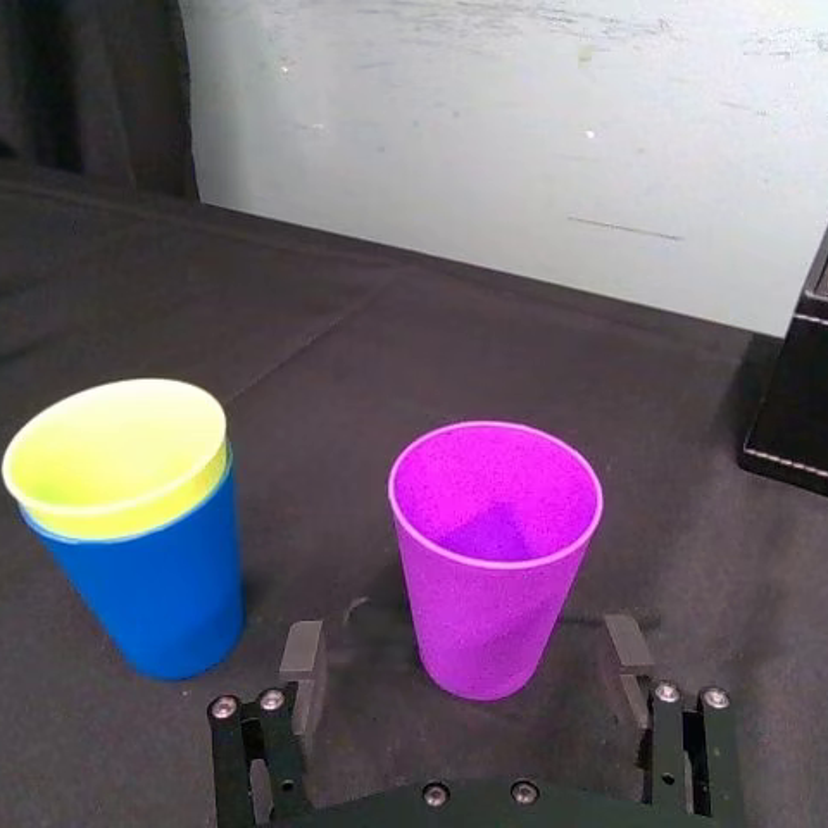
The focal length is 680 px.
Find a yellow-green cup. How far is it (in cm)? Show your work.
Pixel: (121, 452)
Opposite edges: (74, 396), (240, 625)
Size in pixels = sqrt((240 - 74)**2 + (625 - 396)**2) = 283 px
True size ~ 9.9 cm
Depth = focal length * true size / size in pixels = 680 * 9.9 / 283 = 23.8 cm
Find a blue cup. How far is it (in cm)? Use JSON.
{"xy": [156, 578], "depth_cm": 20.0}
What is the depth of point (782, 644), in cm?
25.4
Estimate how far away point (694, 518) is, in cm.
30.8
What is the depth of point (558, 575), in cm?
18.8
